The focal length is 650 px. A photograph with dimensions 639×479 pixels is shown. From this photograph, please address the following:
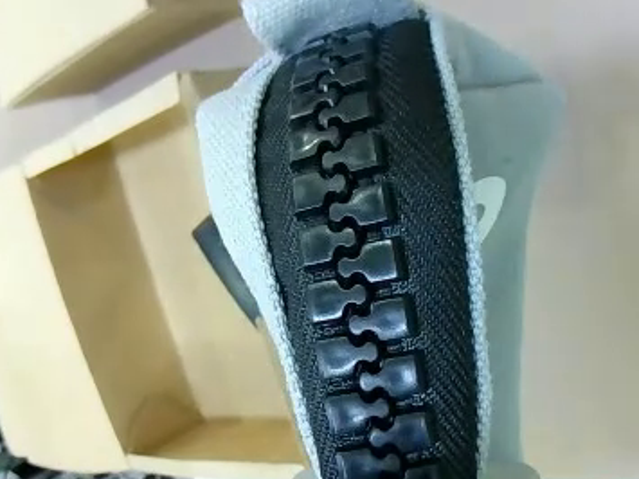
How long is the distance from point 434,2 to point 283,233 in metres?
0.28

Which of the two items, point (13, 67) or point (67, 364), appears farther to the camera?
point (67, 364)

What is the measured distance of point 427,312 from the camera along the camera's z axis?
0.289ft

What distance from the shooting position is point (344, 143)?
89mm

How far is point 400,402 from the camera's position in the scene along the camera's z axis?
0.292 feet

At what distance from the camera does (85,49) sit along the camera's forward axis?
1.183 ft

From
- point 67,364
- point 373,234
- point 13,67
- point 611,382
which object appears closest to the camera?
point 373,234

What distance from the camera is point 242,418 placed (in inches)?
19.64

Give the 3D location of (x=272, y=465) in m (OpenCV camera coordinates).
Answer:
(-0.030, 0.136, 0.382)

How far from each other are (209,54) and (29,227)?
0.18 m

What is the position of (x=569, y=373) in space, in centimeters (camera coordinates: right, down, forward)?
(13.8, 7.4, 34.0)

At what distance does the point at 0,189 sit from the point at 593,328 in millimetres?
422

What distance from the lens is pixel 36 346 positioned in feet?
1.61

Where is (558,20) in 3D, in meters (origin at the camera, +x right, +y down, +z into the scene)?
(0.116, -0.109, 0.297)

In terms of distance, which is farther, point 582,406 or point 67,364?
point 67,364

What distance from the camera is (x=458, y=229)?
0.09 meters

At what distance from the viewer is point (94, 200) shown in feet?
1.59

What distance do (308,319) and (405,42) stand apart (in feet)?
0.14

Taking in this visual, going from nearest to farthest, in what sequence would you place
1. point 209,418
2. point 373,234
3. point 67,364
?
point 373,234
point 67,364
point 209,418

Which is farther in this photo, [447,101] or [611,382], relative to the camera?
[611,382]

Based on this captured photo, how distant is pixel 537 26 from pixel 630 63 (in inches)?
2.00

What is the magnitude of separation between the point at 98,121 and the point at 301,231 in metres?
0.32

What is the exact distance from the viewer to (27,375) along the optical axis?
0.51m
